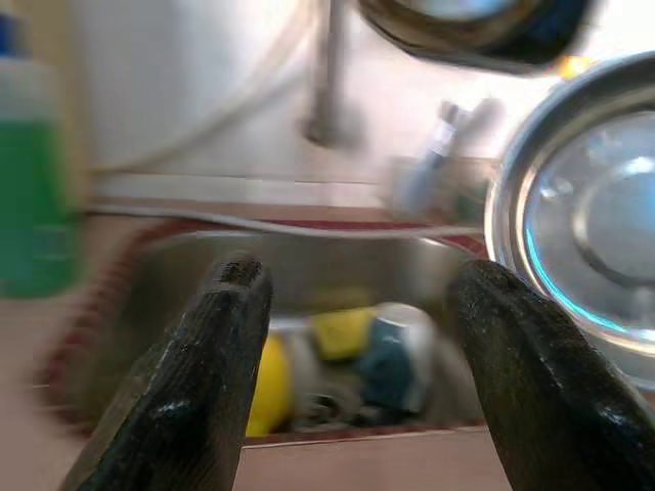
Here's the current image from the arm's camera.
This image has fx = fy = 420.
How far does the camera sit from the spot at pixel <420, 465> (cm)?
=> 21.1 centimetres.
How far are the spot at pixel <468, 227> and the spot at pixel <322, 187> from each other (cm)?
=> 20.9 centimetres.
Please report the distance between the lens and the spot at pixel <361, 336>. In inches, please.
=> 20.8 inches.
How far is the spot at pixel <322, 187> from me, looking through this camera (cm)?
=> 60.0 centimetres.
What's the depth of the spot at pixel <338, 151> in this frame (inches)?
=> 22.9 inches.
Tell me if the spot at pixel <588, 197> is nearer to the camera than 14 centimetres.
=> No.
